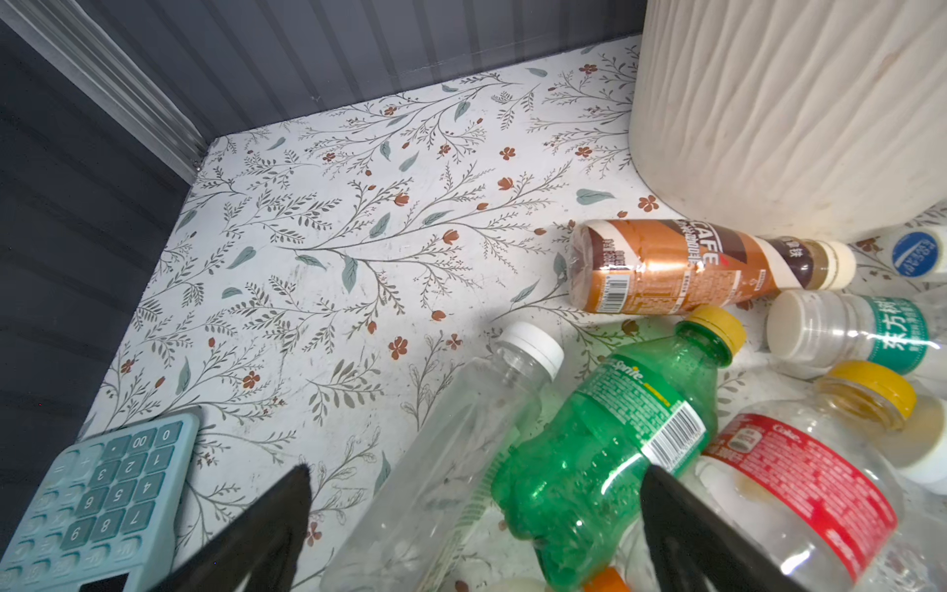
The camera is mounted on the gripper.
Compared with the spot now at the image centre, does the teal calculator slip out of the picture later or earlier when the camera turns right?
Answer: earlier
From the viewpoint of someone standing in front of the camera but facing toward the lens, on which side, right or left, does the teal calculator sit relative to the green bottle near 636,418?
Answer: right
Discarding the one that sits lower in the picture, which of the teal calculator or the green bottle near 636,418 is kept?
Answer: the green bottle
